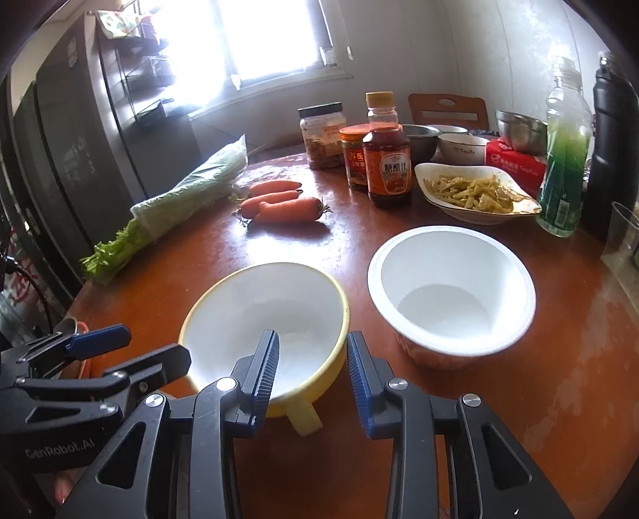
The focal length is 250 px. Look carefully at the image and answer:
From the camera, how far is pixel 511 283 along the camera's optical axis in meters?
0.124

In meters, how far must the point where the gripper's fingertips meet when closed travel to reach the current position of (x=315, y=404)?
0.050

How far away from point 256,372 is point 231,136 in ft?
4.632

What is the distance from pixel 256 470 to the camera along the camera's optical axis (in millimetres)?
112

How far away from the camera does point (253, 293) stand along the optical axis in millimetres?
188

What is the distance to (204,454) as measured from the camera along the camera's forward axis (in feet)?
0.150

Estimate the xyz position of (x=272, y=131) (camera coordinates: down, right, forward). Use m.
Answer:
(-0.768, -0.228, 1.164)

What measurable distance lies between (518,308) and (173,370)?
7.68 inches

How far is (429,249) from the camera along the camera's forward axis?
16.8 centimetres

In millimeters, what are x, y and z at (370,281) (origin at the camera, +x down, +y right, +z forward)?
(5, 32, 143)

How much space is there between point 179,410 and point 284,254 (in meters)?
0.222

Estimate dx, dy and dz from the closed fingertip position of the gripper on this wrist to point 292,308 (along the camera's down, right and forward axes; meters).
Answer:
(-0.010, -0.018, 0.054)

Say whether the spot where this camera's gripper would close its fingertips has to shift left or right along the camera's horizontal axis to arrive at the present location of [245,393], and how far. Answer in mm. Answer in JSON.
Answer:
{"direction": "left", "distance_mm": 25}

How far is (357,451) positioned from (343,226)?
24.1cm

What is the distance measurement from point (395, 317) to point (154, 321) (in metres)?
0.251

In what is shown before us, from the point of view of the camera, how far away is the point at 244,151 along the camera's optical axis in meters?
0.492

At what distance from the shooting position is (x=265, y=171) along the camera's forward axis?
0.568 metres

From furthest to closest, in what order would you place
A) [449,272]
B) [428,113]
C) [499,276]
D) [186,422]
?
[428,113] > [449,272] > [499,276] > [186,422]

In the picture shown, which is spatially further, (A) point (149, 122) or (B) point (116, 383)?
(A) point (149, 122)

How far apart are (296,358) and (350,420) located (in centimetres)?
5.7

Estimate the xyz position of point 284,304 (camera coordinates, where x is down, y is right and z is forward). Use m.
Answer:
(0.023, -0.023, 0.186)

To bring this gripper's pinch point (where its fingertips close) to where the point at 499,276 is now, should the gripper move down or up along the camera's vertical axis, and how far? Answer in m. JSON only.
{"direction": "up", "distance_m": 0.034}

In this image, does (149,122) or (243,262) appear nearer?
(243,262)

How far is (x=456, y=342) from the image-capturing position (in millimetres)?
100

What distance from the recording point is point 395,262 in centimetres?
16.2

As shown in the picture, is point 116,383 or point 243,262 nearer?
point 116,383

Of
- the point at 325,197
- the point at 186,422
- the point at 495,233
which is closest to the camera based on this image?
the point at 186,422
